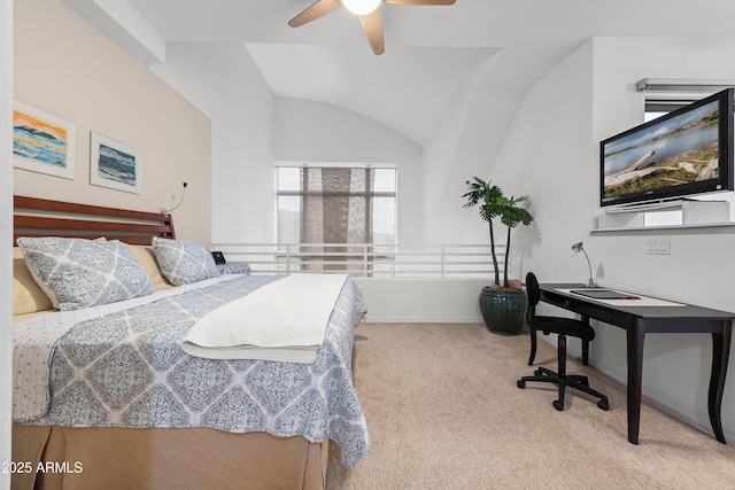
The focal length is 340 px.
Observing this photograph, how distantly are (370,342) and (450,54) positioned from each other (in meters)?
3.49

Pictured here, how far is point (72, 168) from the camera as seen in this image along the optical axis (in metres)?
2.26

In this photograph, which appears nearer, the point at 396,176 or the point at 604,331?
the point at 604,331

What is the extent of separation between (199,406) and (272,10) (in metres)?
2.82

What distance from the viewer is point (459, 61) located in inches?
164

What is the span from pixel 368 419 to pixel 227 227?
367 cm

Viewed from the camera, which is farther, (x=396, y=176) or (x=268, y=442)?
(x=396, y=176)

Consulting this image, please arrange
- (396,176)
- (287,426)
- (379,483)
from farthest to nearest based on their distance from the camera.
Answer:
1. (396,176)
2. (379,483)
3. (287,426)

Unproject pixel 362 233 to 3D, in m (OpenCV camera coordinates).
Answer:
(-0.11, -0.25, 7.34)

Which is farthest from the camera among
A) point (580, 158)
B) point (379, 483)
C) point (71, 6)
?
point (580, 158)

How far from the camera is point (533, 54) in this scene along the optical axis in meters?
3.25

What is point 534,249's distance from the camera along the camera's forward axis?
12.5 ft

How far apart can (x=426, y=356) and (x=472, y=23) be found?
283 centimetres

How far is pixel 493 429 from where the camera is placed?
1865mm

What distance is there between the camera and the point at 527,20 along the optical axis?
2711 millimetres

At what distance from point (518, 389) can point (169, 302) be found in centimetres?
229

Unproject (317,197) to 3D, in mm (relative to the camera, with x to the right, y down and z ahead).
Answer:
(-1077, -1015, 7309)

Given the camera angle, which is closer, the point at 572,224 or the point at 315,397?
the point at 315,397

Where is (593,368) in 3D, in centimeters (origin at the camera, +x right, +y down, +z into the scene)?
(183, 100, 275)

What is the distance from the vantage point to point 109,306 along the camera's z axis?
1.72 m

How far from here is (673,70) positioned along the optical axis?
2822 millimetres

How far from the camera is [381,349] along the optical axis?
3.19 metres

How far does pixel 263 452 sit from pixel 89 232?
2.06 m
